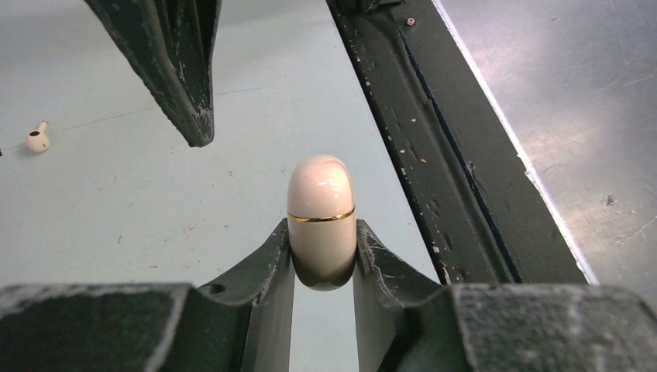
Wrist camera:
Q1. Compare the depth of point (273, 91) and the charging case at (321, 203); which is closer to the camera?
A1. The charging case at (321, 203).

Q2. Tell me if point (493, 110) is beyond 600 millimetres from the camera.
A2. No.

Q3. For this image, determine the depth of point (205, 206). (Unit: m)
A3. 0.284 metres.

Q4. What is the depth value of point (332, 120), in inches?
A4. 12.9 inches.

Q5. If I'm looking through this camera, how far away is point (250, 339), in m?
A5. 0.062 metres.

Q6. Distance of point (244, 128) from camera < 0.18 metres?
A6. No.

